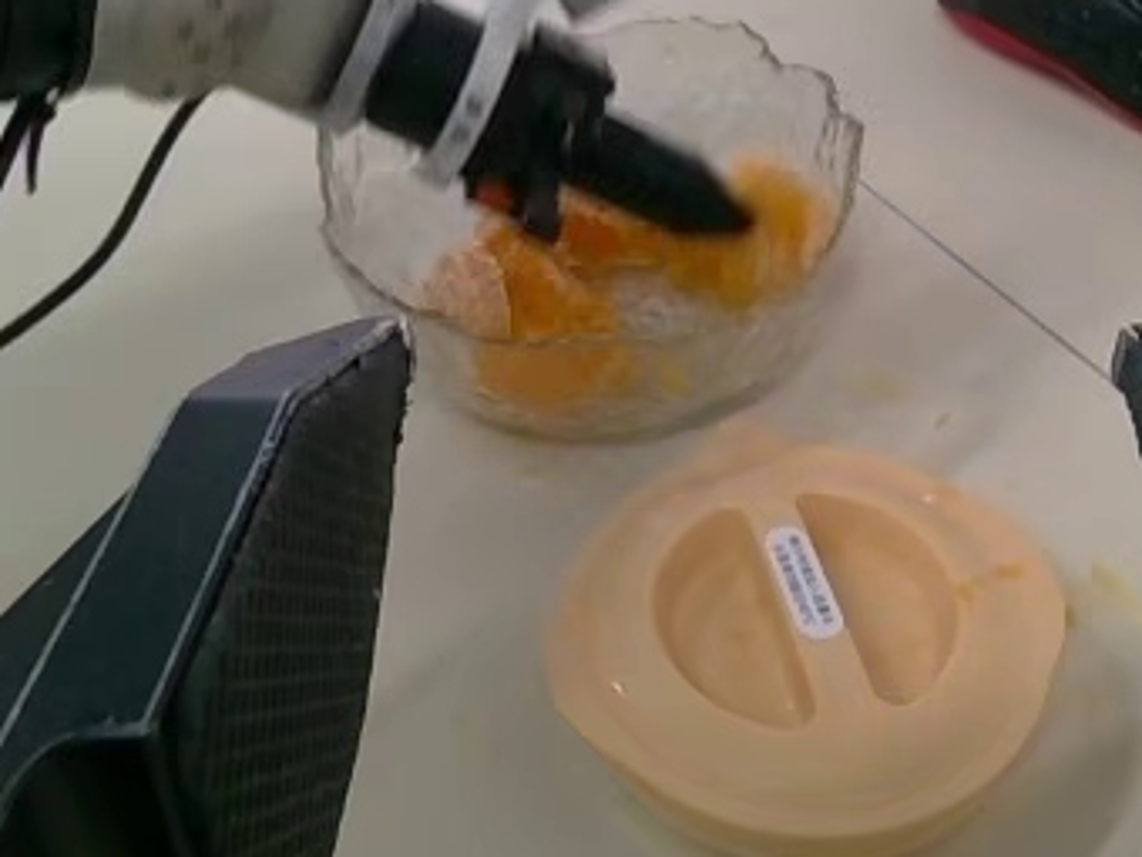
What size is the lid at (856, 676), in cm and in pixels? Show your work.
Physical size ≈ 12.1 cm
Edge pixels: (593, 545), (1011, 754)
Apparent size = √((1011 − 593)² + (754 − 545)²) = 467 px
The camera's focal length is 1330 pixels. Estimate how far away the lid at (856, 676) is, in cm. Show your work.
Distance from the camera = focal length × physical size ÷ apparent size = 1330 × 12.1 ÷ 467 = 34.5 cm
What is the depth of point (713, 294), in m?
0.457
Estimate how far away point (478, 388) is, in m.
0.428
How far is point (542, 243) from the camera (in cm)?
45.0
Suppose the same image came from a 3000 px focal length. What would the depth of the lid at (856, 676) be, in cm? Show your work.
Distance from the camera = focal length × physical size ÷ apparent size = 3000 × 12.1 ÷ 467 = 77.7 cm
